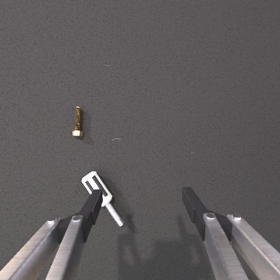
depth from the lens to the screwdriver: 24 centimetres
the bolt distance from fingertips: 16 centimetres
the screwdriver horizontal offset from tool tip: 6 centimetres to the left
